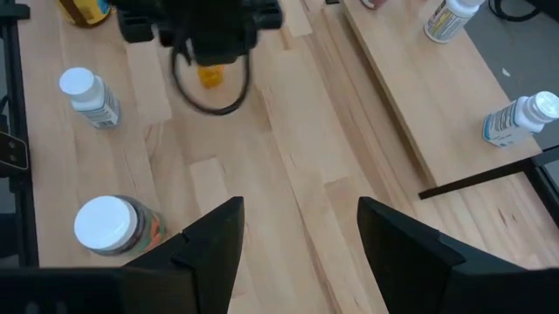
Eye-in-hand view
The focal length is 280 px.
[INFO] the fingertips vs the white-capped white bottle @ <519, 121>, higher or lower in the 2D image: lower
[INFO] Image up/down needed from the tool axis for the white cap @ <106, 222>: down
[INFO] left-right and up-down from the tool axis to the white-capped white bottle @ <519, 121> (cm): 31.3 to the right and 2.9 down
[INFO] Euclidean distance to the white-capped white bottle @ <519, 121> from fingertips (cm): 41.7
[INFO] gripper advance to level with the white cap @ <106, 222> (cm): 13.0
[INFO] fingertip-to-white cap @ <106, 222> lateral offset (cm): 17.1 to the left
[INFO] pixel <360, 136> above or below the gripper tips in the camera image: above
